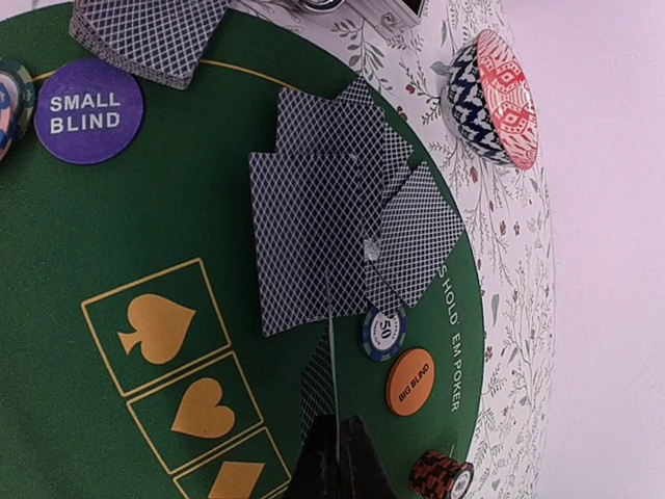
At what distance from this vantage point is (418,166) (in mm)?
232

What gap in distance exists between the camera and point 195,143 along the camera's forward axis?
0.14 meters

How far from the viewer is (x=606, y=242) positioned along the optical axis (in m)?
0.39

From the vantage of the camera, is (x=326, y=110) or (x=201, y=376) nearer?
(x=201, y=376)

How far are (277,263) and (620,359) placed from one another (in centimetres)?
52.2

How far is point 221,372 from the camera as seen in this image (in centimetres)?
14.9

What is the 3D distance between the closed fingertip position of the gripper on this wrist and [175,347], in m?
0.08

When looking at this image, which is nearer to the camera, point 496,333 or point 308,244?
point 308,244

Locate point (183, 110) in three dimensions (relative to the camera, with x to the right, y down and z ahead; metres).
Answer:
(-0.067, -0.060, 0.139)

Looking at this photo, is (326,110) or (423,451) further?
(423,451)

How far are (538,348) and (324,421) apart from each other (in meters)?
0.44

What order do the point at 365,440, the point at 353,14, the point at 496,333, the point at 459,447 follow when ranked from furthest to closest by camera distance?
the point at 496,333, the point at 459,447, the point at 353,14, the point at 365,440

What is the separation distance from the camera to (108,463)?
0.365 feet

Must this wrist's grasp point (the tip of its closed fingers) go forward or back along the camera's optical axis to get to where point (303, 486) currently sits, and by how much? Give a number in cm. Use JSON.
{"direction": "back", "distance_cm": 3.4}

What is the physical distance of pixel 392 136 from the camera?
217 millimetres

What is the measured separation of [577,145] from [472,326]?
319mm

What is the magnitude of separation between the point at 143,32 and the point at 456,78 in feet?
0.66

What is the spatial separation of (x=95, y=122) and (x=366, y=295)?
16.3cm

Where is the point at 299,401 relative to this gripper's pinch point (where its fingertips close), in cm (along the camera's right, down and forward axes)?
(-2.0, 2.9, 8.1)

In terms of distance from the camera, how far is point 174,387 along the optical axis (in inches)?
5.30

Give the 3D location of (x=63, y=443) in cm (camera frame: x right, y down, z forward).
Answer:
(-11.1, 8.0, 10.0)

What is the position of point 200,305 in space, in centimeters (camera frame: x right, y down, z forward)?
(-5.8, 2.5, 14.4)

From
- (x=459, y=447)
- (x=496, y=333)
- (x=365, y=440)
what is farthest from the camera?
(x=496, y=333)

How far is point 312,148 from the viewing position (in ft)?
0.57

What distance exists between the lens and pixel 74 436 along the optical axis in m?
0.10

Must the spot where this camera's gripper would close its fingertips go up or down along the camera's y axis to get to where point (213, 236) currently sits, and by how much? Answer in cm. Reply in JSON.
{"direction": "up", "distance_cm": 5.7}

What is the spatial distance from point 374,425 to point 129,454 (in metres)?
0.15
